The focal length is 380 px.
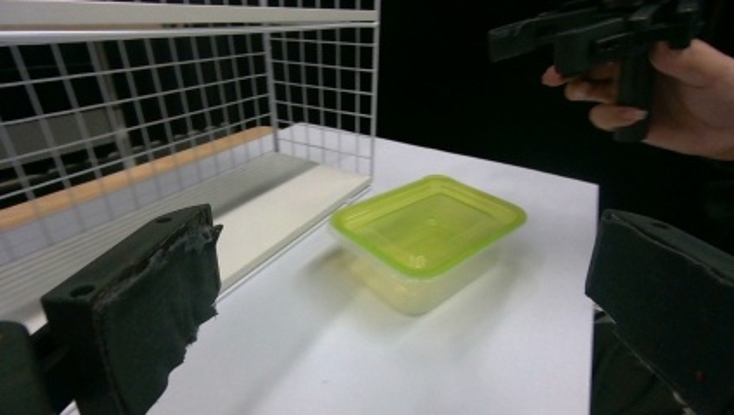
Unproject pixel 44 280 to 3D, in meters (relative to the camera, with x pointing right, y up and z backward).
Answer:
(-0.241, -0.055, -0.278)

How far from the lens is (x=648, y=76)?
263 millimetres

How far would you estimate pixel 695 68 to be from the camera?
24.0cm

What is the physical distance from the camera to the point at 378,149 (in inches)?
23.52

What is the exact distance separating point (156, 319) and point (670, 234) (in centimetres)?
10.0

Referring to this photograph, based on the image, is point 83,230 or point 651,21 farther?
point 83,230

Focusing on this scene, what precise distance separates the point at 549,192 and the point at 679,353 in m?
0.455

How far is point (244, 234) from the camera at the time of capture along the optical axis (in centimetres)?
34.4

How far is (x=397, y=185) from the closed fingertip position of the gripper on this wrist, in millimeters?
370

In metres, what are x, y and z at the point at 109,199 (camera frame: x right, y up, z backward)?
(-0.273, 0.009, -0.396)

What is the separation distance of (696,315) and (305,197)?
371 millimetres

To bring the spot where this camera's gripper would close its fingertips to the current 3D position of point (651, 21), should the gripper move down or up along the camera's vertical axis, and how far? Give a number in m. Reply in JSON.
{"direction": "up", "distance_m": 0.119}

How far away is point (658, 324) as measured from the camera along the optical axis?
0.069m

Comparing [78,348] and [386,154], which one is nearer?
[78,348]

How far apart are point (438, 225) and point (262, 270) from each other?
168 millimetres

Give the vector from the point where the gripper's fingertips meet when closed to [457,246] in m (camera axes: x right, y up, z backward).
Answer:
(0.057, -0.021, -0.164)

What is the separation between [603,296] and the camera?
8.3 cm

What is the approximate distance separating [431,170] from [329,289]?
28.3cm

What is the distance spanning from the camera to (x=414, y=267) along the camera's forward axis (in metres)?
0.252

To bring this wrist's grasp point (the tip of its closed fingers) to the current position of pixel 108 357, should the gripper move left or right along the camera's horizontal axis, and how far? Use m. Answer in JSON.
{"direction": "left", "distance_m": 0.050}

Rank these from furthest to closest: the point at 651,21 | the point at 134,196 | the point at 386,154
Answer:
the point at 386,154
the point at 134,196
the point at 651,21

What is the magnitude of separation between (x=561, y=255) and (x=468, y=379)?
0.608 ft

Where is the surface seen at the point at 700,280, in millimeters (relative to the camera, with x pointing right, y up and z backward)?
(56, -12, -62)

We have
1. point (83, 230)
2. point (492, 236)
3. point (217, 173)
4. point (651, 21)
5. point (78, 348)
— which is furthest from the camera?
point (217, 173)

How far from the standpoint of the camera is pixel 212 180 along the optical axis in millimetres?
443

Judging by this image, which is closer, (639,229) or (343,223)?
(639,229)

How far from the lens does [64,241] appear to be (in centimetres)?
32.5
